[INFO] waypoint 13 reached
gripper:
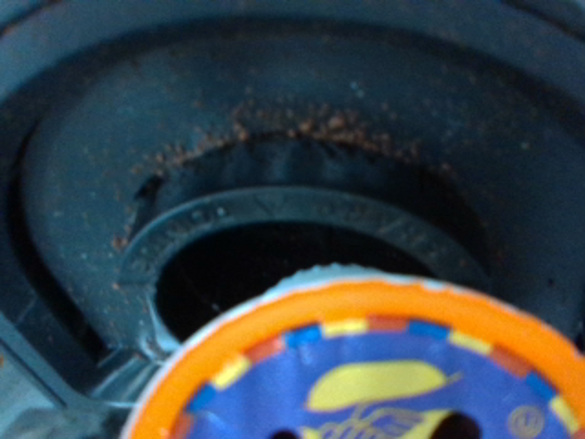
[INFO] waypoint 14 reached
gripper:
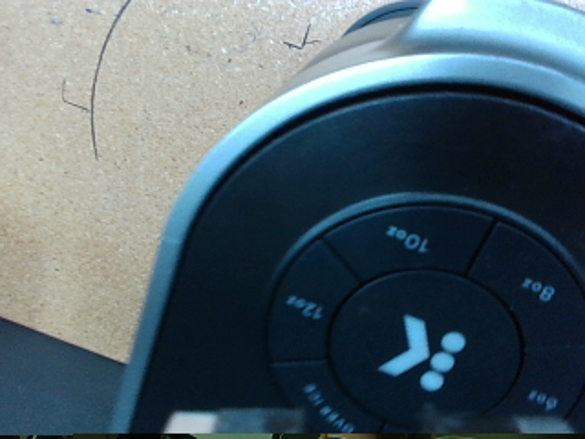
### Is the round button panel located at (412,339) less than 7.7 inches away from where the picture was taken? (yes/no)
yes

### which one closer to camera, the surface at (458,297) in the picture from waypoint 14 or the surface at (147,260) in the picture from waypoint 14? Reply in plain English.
The surface at (458,297) in the picture from waypoint 14, by the look of it.

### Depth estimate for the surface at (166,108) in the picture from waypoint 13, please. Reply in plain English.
Estimated at 2.8 inches.

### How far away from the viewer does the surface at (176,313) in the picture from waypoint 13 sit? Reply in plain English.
I'd say 3.9 inches.

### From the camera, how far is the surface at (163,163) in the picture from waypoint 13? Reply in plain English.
3.1 inches from the camera.

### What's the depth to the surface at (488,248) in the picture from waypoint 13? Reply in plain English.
I'd say 3.3 inches.

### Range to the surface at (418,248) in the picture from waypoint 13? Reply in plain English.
Its depth is about 2.9 inches.

